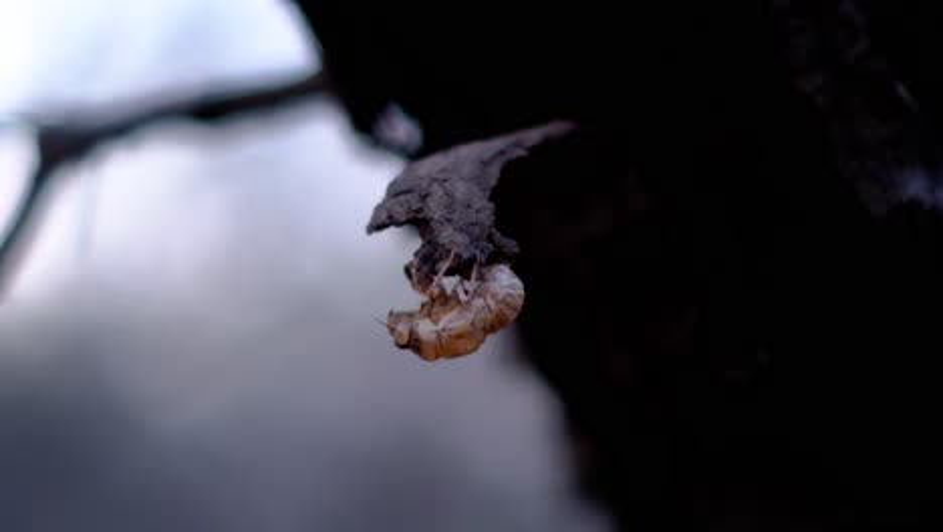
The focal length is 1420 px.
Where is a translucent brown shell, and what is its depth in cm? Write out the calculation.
Position in the image: (460, 315)
Endpoints: (395, 343), (522, 285)
Size in pixels = √((522 - 395)² + (343 - 285)²) = 140 px
True size ≈ 2.6 cm
Distance from the camera = focal length × true size / size in pixels = 1420 × 2.6 / 140 = 26.4 cm
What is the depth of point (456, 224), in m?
0.271
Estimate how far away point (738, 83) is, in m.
0.302
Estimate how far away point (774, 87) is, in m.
0.298
